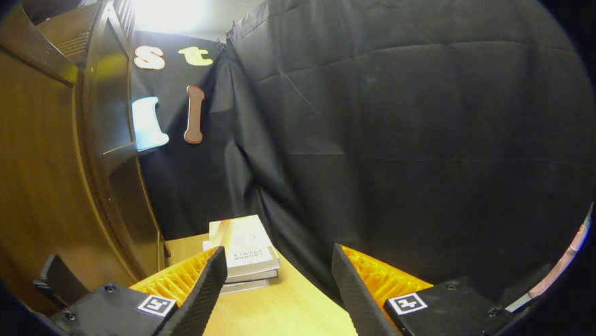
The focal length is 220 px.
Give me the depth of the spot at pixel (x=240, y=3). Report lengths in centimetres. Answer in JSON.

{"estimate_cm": 98.2}

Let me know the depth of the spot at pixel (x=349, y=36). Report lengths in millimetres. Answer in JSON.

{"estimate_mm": 549}

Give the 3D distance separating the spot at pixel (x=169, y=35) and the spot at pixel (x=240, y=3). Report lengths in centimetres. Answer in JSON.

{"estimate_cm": 52.4}

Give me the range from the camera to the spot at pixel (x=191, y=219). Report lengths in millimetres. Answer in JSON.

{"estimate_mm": 763}

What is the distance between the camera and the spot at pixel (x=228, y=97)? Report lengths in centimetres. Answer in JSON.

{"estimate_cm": 105.6}

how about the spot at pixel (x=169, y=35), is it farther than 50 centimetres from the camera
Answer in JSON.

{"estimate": true}

